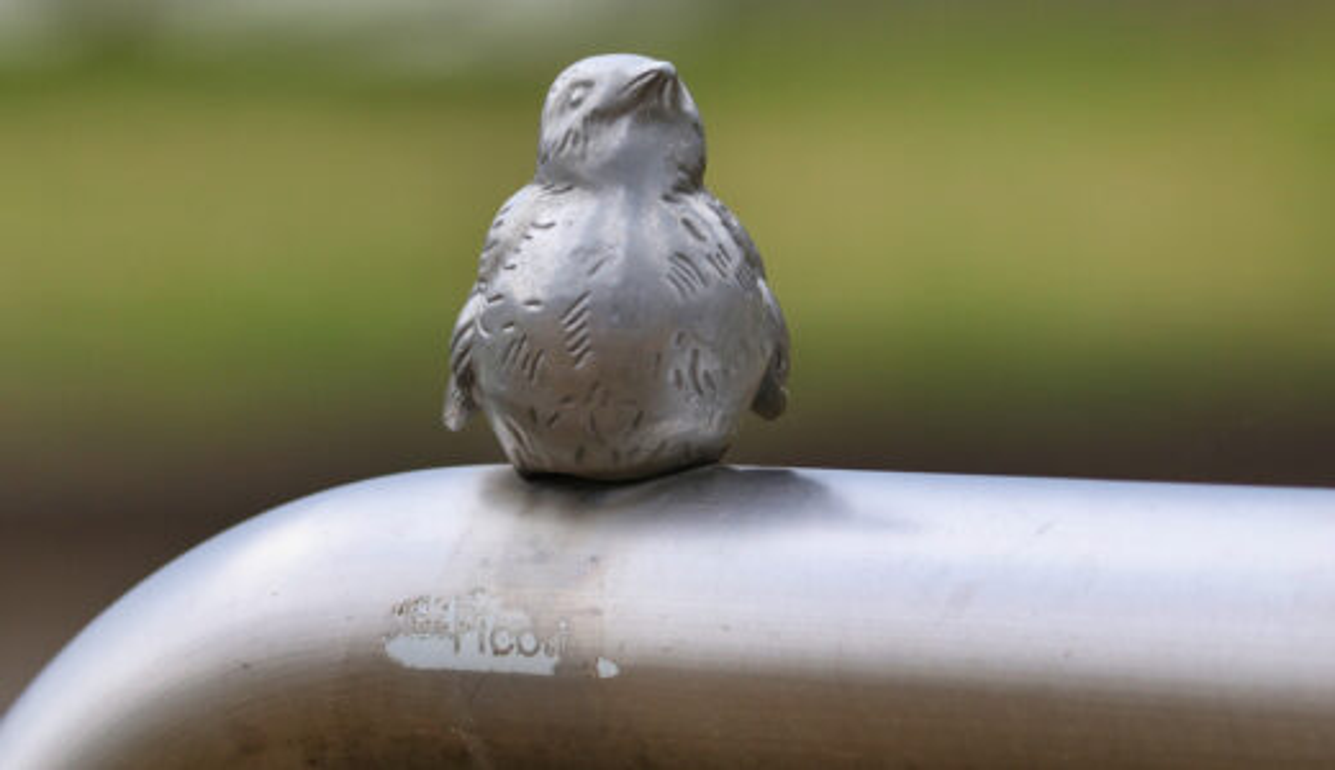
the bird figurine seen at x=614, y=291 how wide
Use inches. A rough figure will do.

2 in

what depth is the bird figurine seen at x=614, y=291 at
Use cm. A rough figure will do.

45 cm

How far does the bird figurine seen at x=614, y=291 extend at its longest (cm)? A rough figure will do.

7 cm

